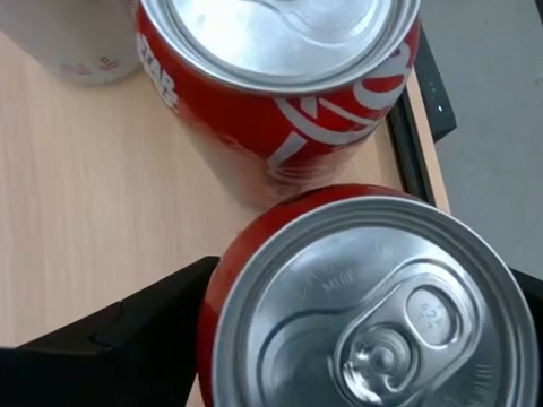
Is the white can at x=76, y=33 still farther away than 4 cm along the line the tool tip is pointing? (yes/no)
yes
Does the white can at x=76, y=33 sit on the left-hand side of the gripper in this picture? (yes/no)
yes
